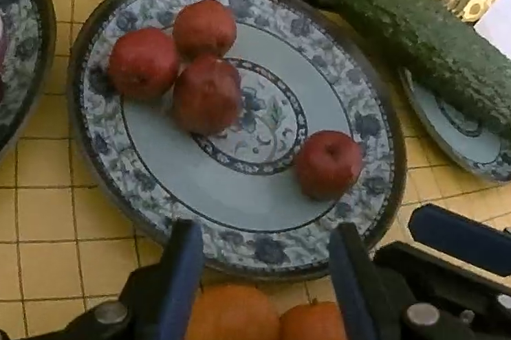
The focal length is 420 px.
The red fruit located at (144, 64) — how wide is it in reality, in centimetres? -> 3.1
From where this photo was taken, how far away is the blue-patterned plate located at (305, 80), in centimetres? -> 24.2
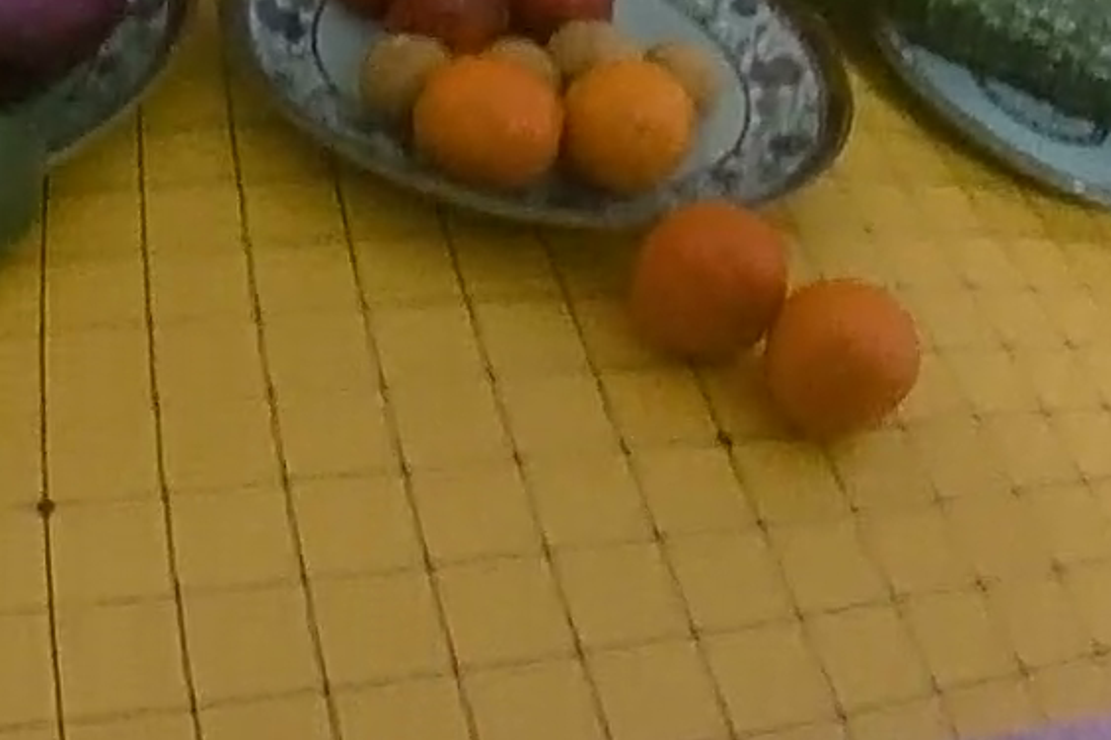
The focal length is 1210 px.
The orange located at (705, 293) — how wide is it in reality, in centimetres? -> 3.3
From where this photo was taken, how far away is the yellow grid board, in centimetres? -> 23.0
